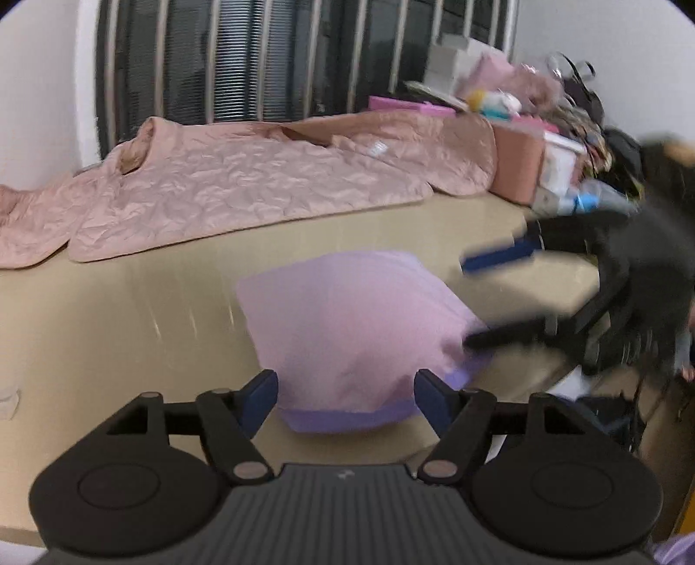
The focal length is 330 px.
lens-to-surface at 196,259 distance (centimetres): 28.2
lens-to-surface at 597,107 distance (centimetres): 65.5
lens-to-surface at 153,443 distance (centimetres): 6.0
lens-to-surface at 263,302 distance (centimetres): 19.4
